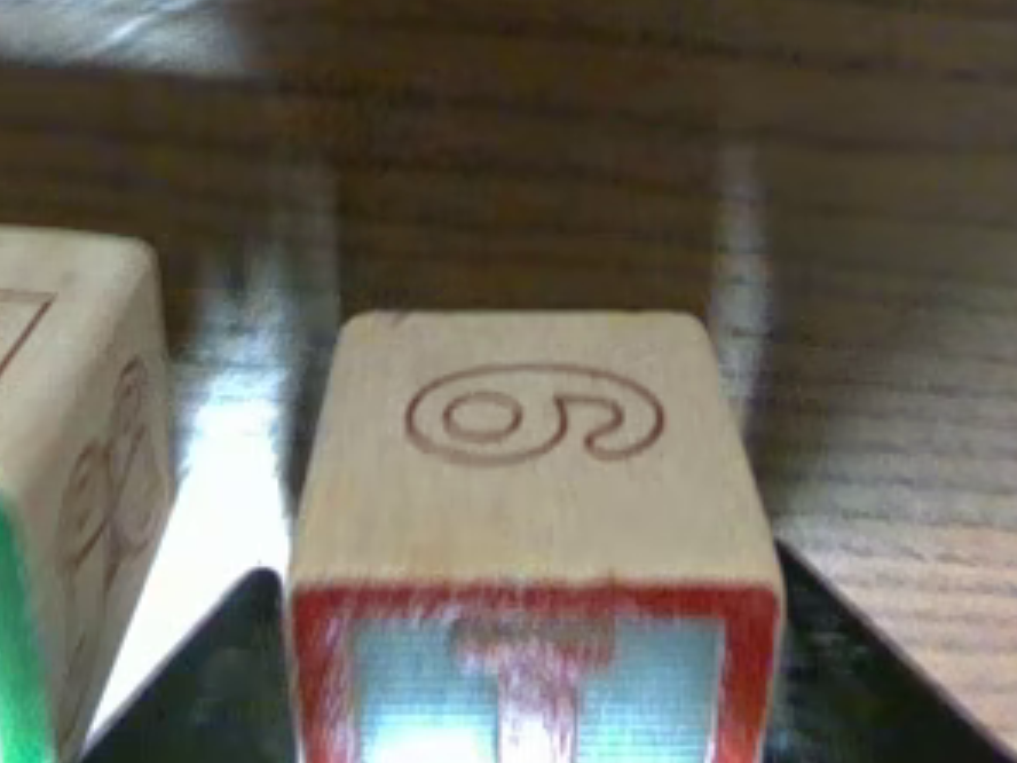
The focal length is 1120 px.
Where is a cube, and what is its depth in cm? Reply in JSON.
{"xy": [534, 544], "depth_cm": 7.0}
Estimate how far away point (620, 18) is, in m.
0.08
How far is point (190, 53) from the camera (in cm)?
8.1
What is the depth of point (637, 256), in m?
0.09
